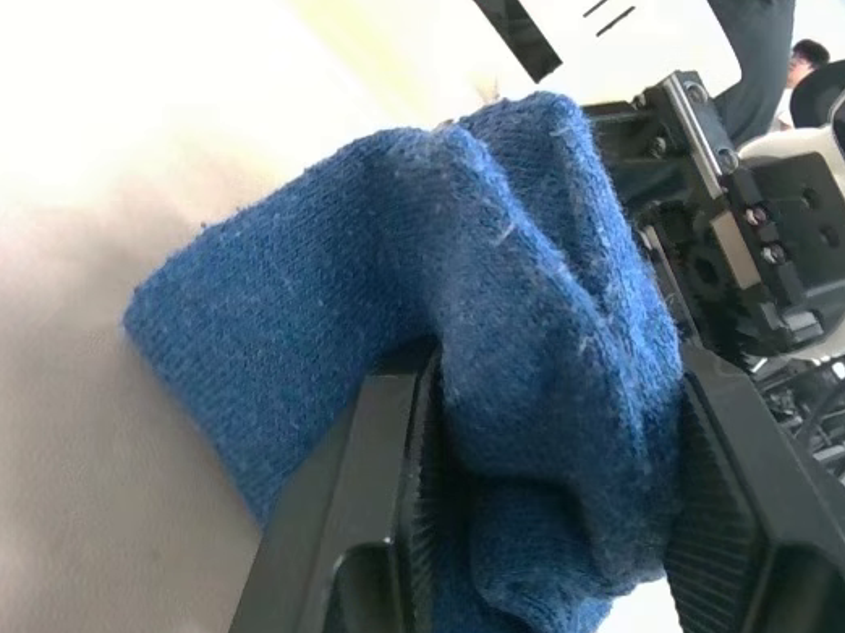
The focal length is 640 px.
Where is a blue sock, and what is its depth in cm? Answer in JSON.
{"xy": [492, 288], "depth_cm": 7.1}
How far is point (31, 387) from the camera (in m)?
0.079
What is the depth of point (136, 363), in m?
0.092
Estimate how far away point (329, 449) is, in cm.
6.7
